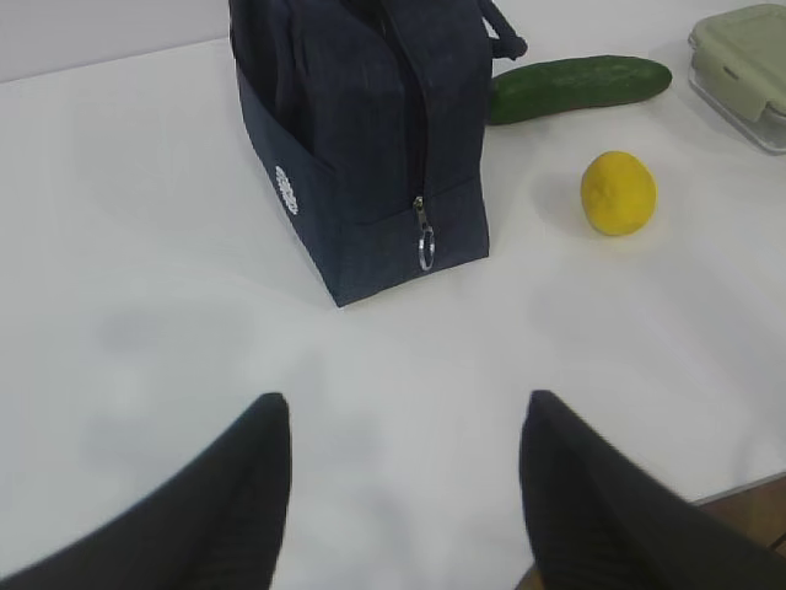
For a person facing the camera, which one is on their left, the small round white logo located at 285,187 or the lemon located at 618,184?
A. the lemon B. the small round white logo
A. the lemon
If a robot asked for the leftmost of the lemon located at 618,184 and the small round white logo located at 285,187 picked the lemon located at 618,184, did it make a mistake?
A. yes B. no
A. yes
